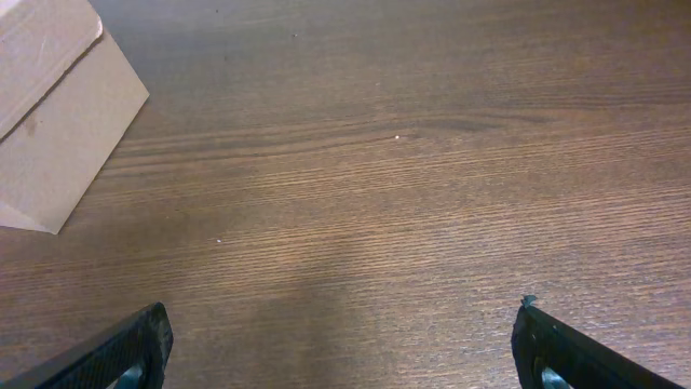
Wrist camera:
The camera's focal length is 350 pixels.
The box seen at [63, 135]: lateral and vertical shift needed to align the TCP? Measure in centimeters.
18.0 centimetres left and 1.2 centimetres up
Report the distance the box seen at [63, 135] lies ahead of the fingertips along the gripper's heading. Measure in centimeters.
About 14.5 centimetres
